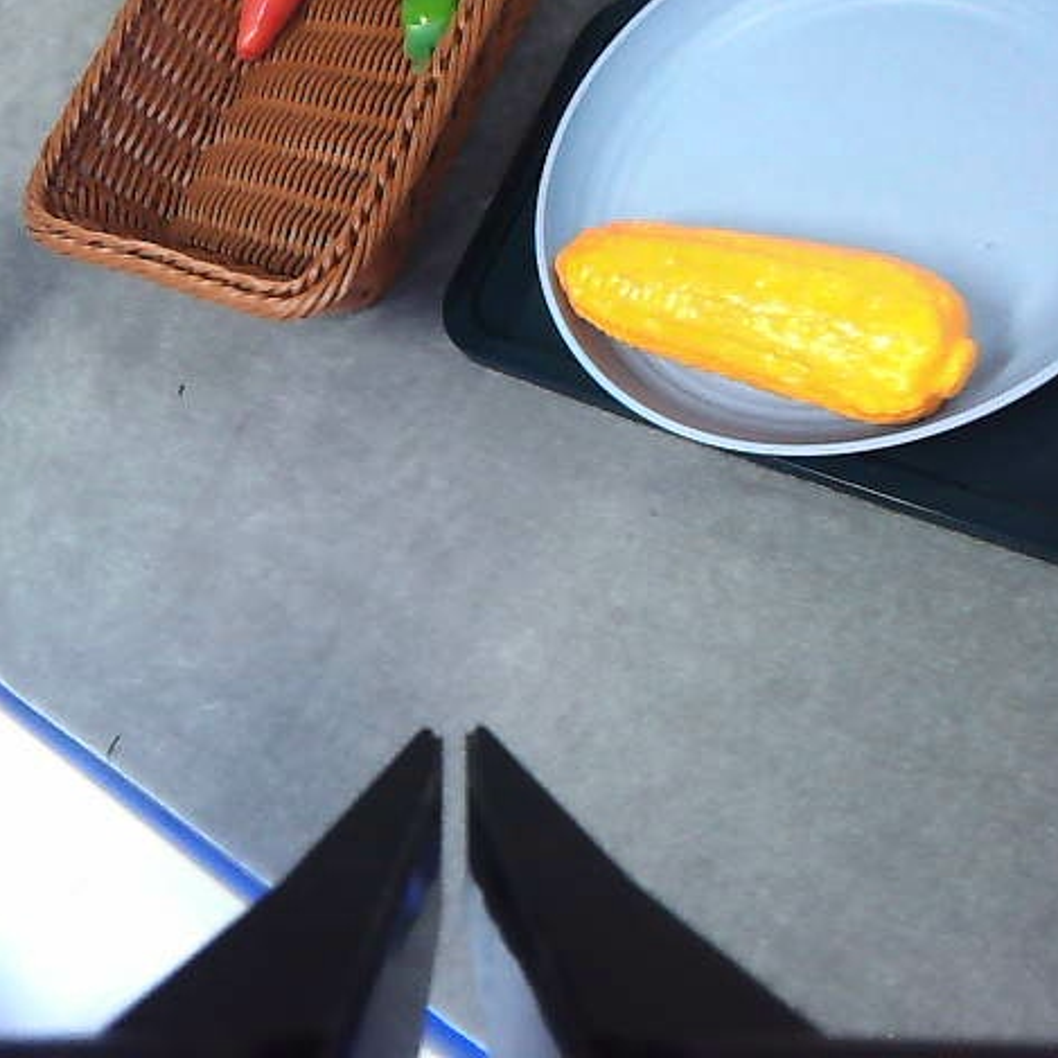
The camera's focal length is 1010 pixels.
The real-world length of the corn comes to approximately 13.2 centimeters.
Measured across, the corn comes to 4.4 centimeters.
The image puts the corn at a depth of 30.1 centimeters.
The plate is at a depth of 34.8 centimeters.
